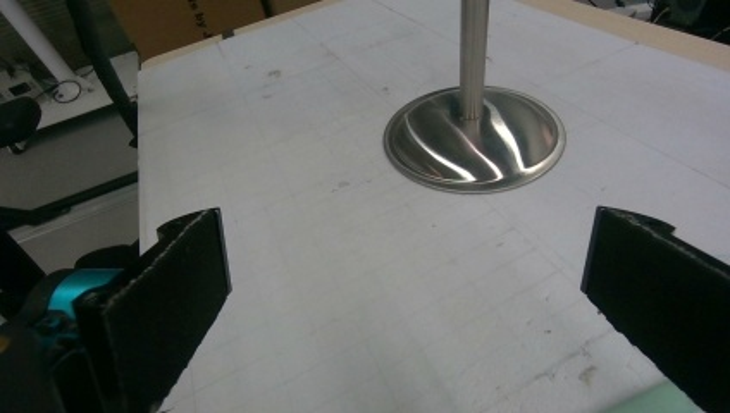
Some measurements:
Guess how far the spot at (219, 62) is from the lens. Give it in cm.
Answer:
51.4 centimeters
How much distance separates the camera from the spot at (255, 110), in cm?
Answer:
40.6 centimeters
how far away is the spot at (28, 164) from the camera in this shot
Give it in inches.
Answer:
65.8 inches
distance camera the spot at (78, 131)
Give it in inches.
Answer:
71.6 inches
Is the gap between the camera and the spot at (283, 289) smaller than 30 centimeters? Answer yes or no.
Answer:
yes
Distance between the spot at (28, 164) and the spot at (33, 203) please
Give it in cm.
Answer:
36.0 centimeters
